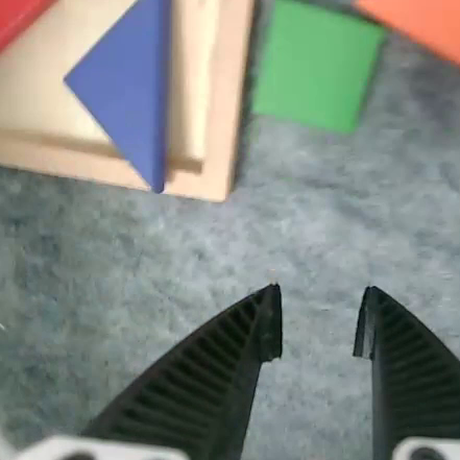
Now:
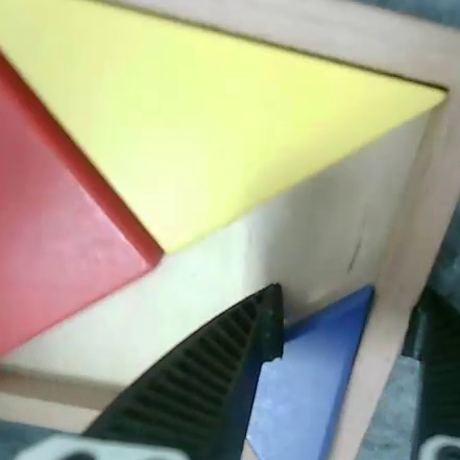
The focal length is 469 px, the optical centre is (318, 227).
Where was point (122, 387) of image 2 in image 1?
[45, 134]
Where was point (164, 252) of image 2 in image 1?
out of view
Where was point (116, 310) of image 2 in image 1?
[32, 60]
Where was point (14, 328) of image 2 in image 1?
out of view
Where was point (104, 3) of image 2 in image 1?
out of view
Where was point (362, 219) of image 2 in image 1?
out of view
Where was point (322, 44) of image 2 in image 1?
out of view
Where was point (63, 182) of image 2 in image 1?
out of view
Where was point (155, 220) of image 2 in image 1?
out of view
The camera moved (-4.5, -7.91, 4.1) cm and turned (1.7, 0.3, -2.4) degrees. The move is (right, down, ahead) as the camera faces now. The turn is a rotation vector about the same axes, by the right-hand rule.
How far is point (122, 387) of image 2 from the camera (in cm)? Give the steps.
In image 1: (45, 134)
Lens distortion: small
With the camera's turn undone = (45, 134) rotated by (-1.7, -0.3, 2.4) degrees = (47, 137)
Disparity in y = 137 - 387 = -250 px
Pixels from centre = 137 - 227 = -90 px
Depth = (focal length * move down - pixels from centre * move ahead) / disparity = (469 * (-7.91) - (-90) * 4.1) / (-250) = (-3709.79 - (-369)) / (-250) = -3340.79 / (-250) = 13.4 cm
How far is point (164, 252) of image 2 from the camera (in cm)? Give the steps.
In image 1: out of view, so can't triangulate
Depth: about 11.4 cm
